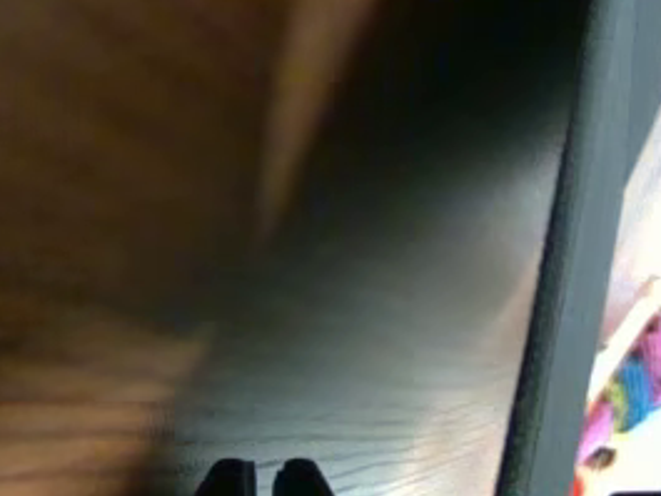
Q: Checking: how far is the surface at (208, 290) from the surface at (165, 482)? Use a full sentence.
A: The surface at (208, 290) and the surface at (165, 482) sit about 44 mm from each other.
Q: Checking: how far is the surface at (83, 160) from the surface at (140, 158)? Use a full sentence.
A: The surface at (83, 160) and the surface at (140, 158) sit about 8 mm from each other.
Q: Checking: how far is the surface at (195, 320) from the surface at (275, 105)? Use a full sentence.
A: The surface at (195, 320) and the surface at (275, 105) sit about 35 mm from each other.
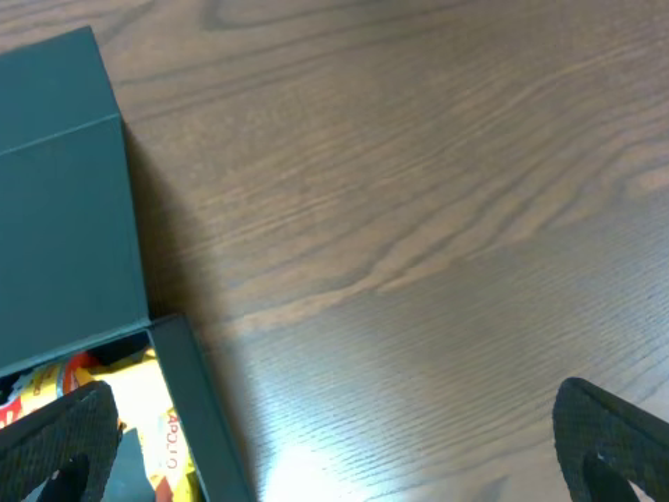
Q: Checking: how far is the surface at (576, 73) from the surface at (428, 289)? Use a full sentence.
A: The surface at (576, 73) and the surface at (428, 289) sit about 224 mm from each other.
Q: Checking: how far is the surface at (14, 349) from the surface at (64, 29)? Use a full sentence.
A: The surface at (14, 349) and the surface at (64, 29) sit about 256 mm from each other.
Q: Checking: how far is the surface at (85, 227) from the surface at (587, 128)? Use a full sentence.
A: The surface at (85, 227) and the surface at (587, 128) sit about 407 mm from each other.
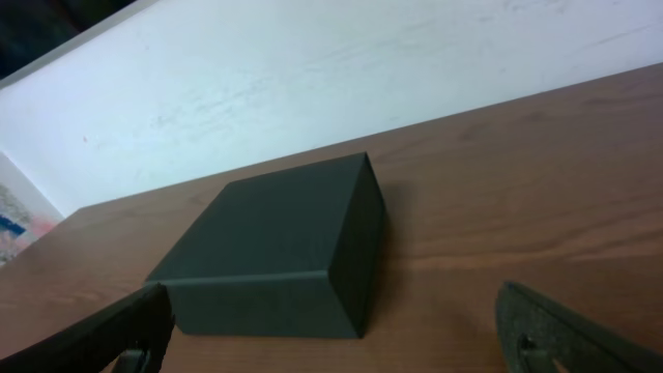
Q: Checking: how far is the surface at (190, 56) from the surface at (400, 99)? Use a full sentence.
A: The surface at (190, 56) and the surface at (400, 99) sit about 422 mm from each other.
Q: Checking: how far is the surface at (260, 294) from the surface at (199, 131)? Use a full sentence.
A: The surface at (260, 294) and the surface at (199, 131) sit about 573 mm from each other.
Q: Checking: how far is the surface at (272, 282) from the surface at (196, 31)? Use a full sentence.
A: The surface at (272, 282) and the surface at (196, 31) sit about 559 mm from each other.
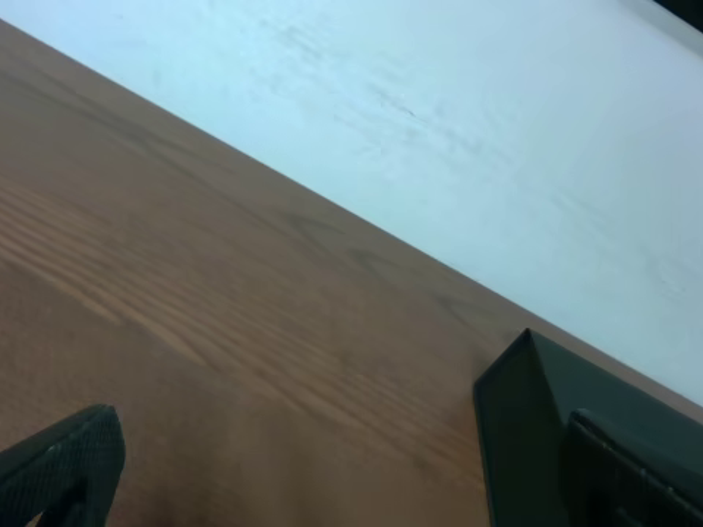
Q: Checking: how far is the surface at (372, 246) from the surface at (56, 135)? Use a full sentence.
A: The surface at (372, 246) and the surface at (56, 135) sit about 350 mm from each other.
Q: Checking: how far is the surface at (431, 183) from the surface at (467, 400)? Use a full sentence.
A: The surface at (431, 183) and the surface at (467, 400) sit about 301 mm from each other.
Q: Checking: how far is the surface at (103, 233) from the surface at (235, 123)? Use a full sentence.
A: The surface at (103, 233) and the surface at (235, 123) sit about 302 mm from each other.
